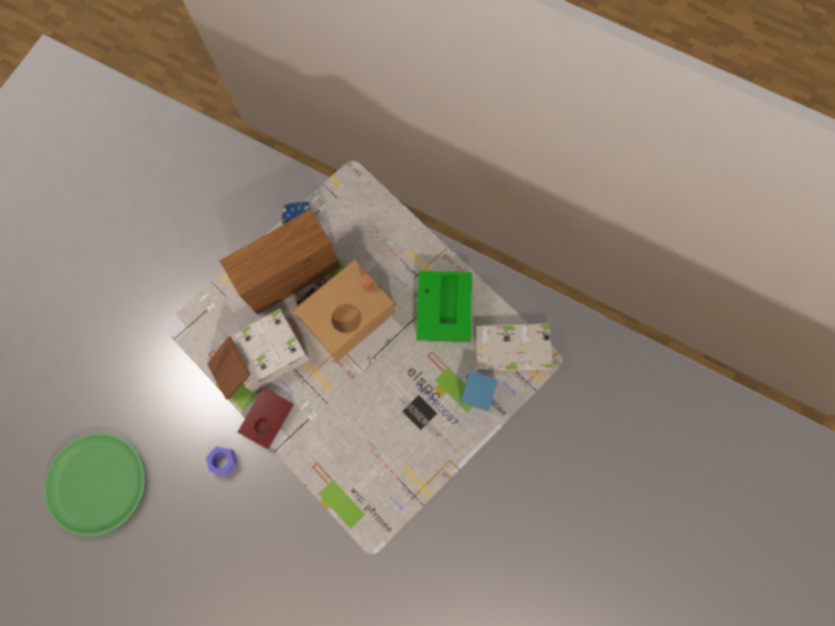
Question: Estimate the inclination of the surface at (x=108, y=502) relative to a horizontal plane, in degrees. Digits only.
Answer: 0

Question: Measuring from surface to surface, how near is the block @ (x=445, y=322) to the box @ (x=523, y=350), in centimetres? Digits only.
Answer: 0.7

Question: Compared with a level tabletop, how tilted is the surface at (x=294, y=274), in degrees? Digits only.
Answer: 90

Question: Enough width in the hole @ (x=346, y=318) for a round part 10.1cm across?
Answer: no

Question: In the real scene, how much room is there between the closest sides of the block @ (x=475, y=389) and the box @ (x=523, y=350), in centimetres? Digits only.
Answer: 1.0

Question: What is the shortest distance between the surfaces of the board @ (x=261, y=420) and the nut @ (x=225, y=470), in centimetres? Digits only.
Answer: 2.6

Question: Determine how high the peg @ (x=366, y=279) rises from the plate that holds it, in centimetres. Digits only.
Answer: 3.8

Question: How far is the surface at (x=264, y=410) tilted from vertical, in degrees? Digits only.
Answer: 90

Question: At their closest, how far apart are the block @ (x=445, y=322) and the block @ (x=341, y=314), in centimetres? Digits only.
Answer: 3.5

